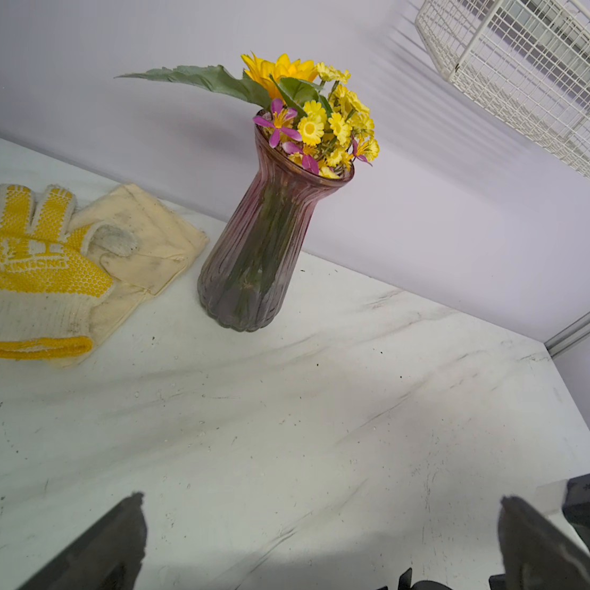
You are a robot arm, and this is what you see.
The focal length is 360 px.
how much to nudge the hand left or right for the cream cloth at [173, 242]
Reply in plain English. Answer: The lateral offset of the cream cloth from the gripper fingertips is 192 mm left.
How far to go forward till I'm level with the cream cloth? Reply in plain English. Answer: Moving straight along its axis, the tool tip reaches the level of the cream cloth after 379 mm.
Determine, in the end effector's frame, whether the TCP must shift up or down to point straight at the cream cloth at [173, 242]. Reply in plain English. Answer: To aim directly at the cream cloth at [173, 242], the end effector must shift, in its own frame, down.
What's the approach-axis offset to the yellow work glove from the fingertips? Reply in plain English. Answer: In the gripper's forward direction, the gap from the tips to the yellow work glove measures 251 mm.
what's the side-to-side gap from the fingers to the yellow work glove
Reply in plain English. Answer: Seen from the wrist camera, the yellow work glove is offset from the fingertips by 277 mm left.
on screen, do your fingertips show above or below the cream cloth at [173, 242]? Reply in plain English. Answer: The fingertips appear below the cream cloth at [173, 242] in the frame.
